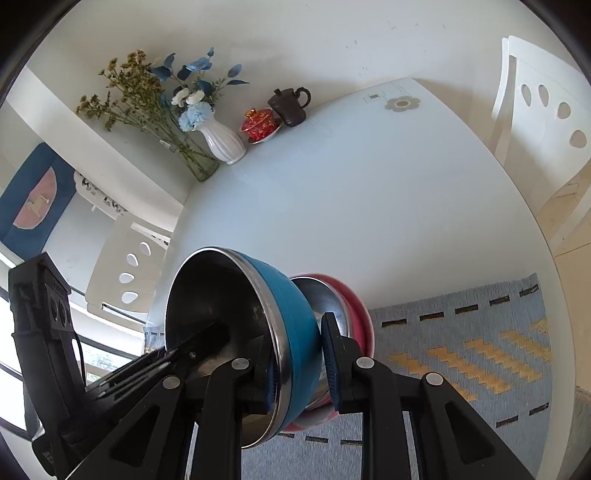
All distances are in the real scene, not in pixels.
The estimated distance from the point at 254,345 to the point at 214,300 is 8 cm.
For the point at 292,404 versus the point at 214,300, the deeper object is the point at 214,300.
In this photo, of the point at 321,401 and the point at 254,345, the more distant one is the point at 321,401.
The camera is separated from the point at 285,136 by 54 cm.
The camera is separated from the point at 488,268 by 18 cm.
The Euclidean distance from the point at 321,401 to the point at 488,268 measures 21 cm.
In the real scene, the point at 285,136 and the point at 292,404 are separated by 60 cm, point to point.
